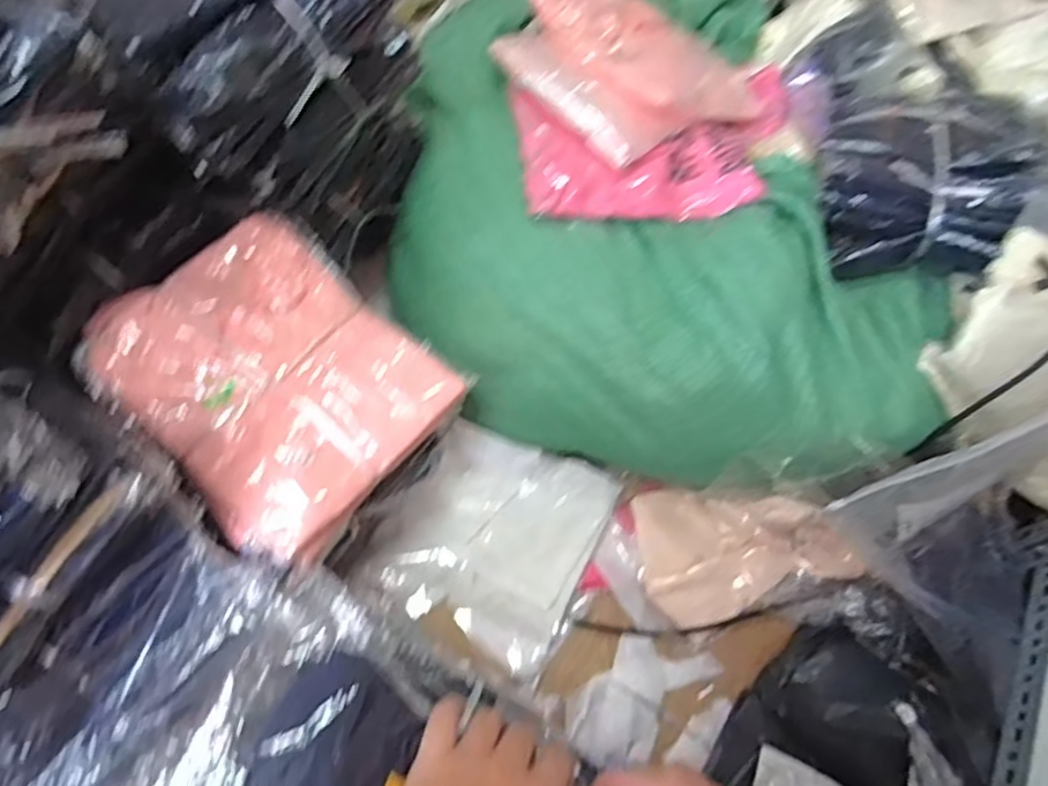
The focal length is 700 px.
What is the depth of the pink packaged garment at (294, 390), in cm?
63.4
